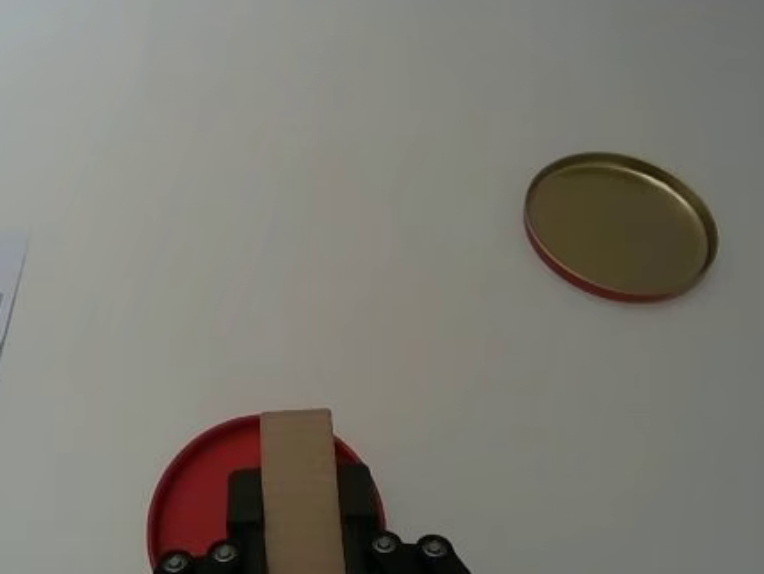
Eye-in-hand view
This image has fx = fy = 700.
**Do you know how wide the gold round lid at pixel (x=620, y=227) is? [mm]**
Around 82 millimeters, I'd say.

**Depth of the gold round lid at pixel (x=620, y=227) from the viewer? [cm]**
It's about 31.0 centimeters away.

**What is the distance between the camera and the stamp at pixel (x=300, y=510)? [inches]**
It's about 6.8 inches away.

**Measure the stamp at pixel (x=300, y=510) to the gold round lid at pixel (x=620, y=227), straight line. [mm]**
About 217 millimeters.

